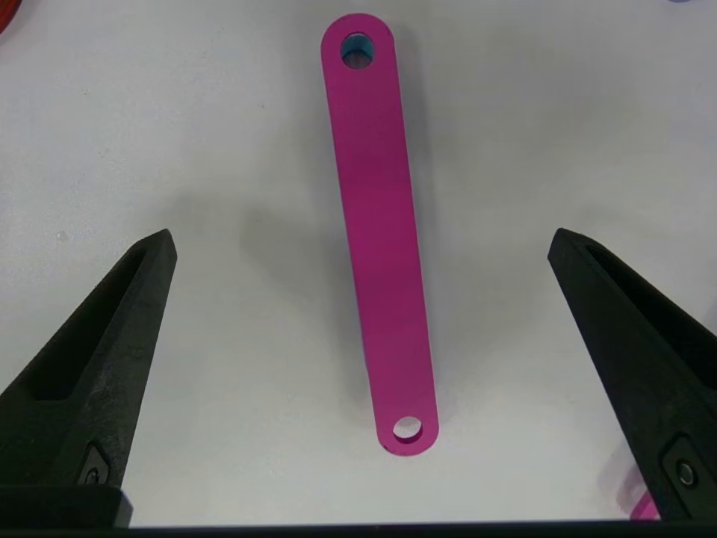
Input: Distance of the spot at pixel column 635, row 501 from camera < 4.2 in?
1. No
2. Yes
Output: 1
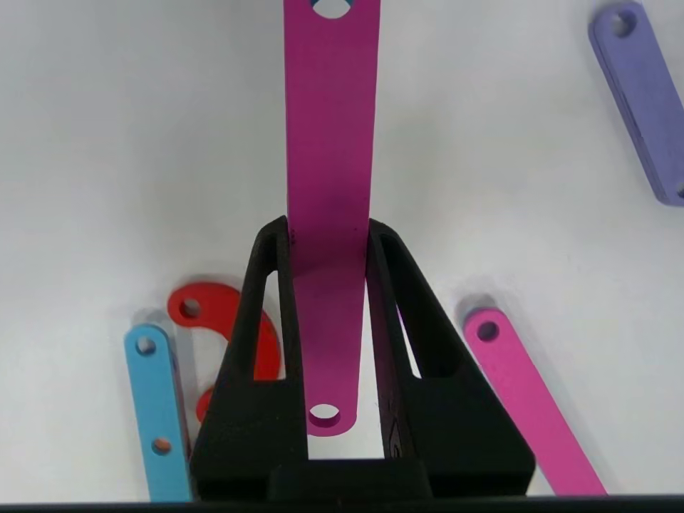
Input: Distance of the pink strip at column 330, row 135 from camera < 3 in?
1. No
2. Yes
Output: 1
